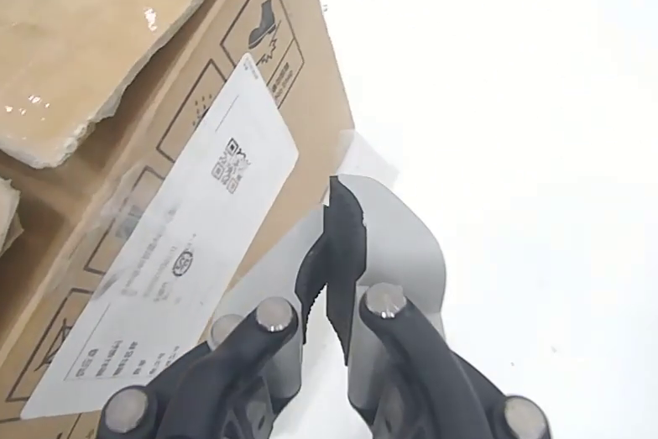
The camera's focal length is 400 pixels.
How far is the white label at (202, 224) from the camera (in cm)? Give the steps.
Real span: about 12.9 cm
Edge pixels: (87, 411), (276, 106)
Apparent span = sqrt((276 - 87)^2 + (411 - 106)^2) = 359 px
Distance from the camera = focal length * real span / apparent span = 400 * 12.9 / 359 = 14.4 cm
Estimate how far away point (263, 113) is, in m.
0.163
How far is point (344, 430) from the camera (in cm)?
22.3
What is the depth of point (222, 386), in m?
0.069
